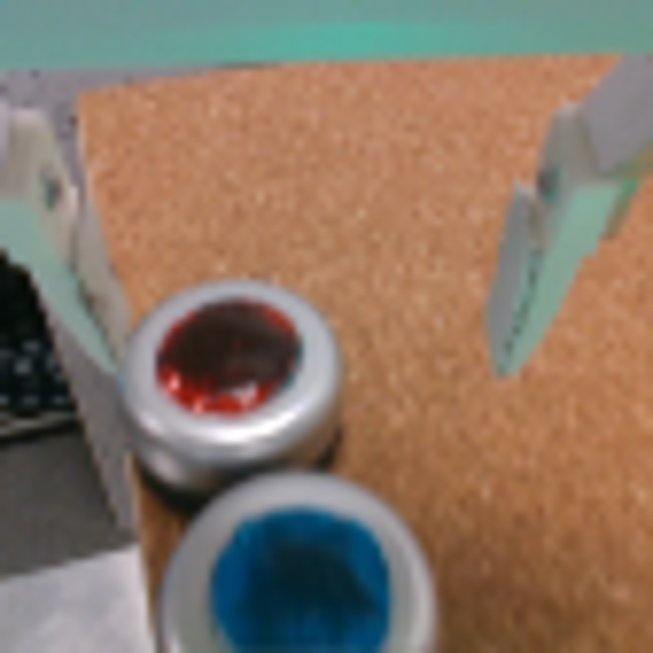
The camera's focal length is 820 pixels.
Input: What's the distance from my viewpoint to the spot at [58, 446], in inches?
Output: 71.4in
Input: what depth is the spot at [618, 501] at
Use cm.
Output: 25.8cm
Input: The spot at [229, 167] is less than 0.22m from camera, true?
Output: No
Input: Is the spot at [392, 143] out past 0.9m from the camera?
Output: No
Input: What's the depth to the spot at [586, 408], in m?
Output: 0.282m
